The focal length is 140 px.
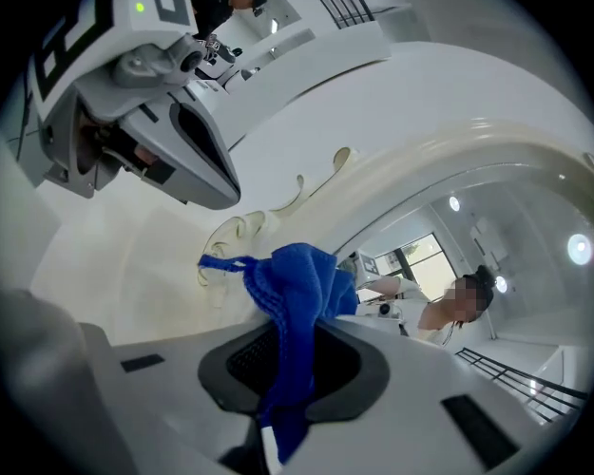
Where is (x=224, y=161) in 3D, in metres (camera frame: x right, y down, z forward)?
(-0.060, -0.063, 0.105)

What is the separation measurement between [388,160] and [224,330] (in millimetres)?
182

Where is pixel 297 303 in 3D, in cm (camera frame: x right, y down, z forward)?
(0.0, 4.1, 8.4)

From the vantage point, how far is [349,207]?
11.7 centimetres

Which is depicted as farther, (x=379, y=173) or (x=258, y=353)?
(x=379, y=173)

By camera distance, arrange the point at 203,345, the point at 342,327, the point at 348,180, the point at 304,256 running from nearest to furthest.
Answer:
1. the point at 203,345
2. the point at 342,327
3. the point at 304,256
4. the point at 348,180

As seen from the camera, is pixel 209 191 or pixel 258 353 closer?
pixel 258 353

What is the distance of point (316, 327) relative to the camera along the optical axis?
0.079m

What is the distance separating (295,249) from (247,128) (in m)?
0.983

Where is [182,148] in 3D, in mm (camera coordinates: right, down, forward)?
(-68, -52, 64)

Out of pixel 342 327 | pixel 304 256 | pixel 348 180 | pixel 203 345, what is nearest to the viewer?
pixel 203 345

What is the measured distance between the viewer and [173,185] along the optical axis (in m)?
0.072

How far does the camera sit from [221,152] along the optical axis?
0.102 meters

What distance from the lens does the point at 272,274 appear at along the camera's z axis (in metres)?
0.097

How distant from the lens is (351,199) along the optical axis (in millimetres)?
118

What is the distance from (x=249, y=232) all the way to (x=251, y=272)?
0.101 meters

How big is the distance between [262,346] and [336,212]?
0.113 m

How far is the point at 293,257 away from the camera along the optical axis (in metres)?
0.095

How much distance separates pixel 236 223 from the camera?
0.222 m

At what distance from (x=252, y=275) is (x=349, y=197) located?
0.102 m

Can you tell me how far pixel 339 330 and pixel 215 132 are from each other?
171 mm

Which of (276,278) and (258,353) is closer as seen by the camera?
(258,353)

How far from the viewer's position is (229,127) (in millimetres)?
719
